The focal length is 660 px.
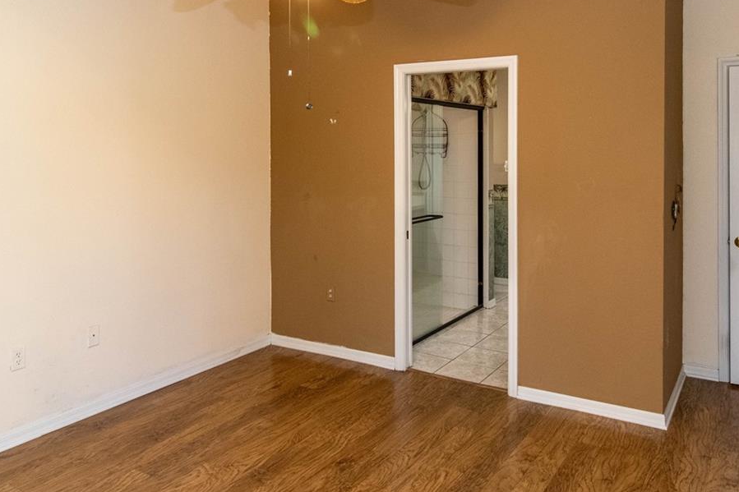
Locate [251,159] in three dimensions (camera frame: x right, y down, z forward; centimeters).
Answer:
(-85, -63, 477)

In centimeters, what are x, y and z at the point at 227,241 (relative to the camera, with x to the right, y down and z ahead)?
(-99, -4, 463)

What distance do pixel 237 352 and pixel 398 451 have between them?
6.07ft

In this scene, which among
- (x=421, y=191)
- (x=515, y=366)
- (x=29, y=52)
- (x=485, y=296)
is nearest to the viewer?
(x=29, y=52)

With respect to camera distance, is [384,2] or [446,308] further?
[446,308]

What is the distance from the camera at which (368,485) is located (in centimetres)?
296

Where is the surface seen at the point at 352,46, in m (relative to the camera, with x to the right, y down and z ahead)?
(-0.11, -1.37, 4.43)

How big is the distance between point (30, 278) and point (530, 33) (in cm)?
302

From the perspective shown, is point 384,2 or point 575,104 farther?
point 384,2

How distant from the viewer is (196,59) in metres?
4.25

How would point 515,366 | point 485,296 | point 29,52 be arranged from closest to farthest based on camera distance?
point 29,52 < point 515,366 < point 485,296

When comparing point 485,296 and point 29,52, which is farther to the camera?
point 485,296

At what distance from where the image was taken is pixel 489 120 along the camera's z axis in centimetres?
619

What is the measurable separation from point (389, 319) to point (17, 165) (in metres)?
2.41

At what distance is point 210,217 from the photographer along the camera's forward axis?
4.46 m

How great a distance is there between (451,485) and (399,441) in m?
0.50

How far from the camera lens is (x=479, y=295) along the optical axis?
610cm

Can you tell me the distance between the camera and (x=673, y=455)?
3.19 meters

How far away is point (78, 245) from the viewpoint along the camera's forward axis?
3670 mm

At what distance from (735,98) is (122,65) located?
3661mm

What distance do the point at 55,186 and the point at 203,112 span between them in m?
1.14

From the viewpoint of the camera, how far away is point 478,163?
19.5 ft

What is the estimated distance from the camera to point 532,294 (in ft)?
12.7
